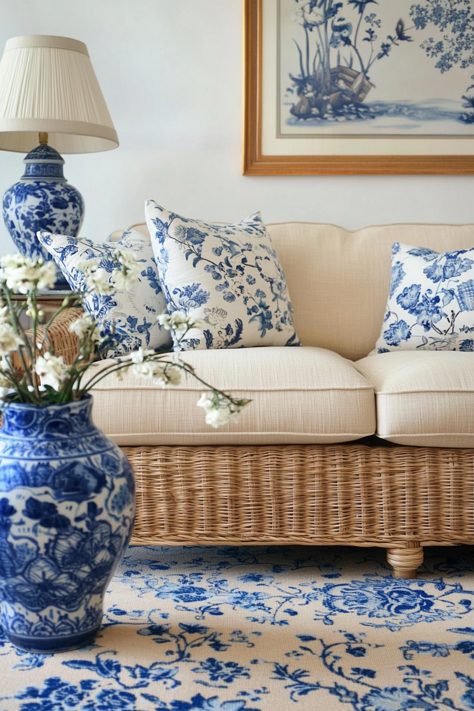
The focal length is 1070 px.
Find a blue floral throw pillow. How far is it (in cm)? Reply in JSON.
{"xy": [221, 280], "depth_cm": 251.5}
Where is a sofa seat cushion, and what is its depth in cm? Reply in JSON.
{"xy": [256, 376], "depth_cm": 225.1}
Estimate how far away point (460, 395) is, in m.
2.21
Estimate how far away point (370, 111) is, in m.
3.12
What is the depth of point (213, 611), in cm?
210.3
